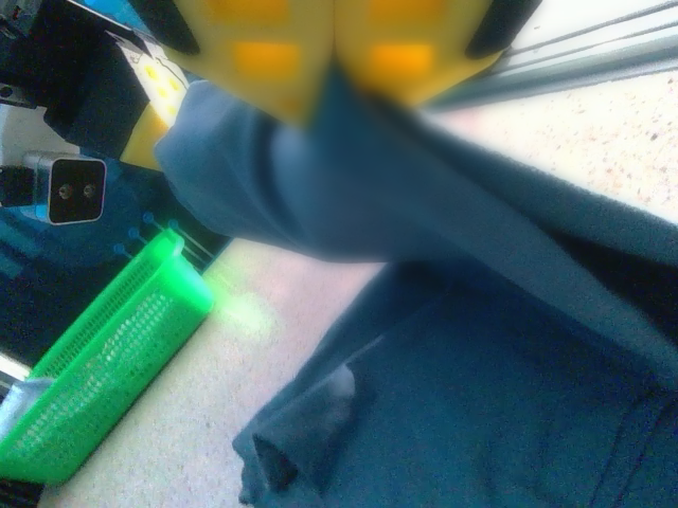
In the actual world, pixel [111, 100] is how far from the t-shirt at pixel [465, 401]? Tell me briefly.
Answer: The distance is about 23.5 centimeters.
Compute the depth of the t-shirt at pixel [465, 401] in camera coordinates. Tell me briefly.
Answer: The t-shirt at pixel [465, 401] sits about 21.1 centimeters away.
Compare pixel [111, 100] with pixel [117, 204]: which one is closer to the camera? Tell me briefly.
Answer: Pixel [111, 100] is closer to the camera.
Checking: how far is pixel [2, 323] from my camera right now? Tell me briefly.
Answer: About 67.1 centimeters from the camera.
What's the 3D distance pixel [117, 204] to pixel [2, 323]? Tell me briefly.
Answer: About 26.5 centimeters, straight-line.
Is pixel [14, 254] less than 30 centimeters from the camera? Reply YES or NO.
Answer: NO
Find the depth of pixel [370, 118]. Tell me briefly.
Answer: 7.8 centimeters.
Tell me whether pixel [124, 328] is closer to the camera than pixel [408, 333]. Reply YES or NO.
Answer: NO
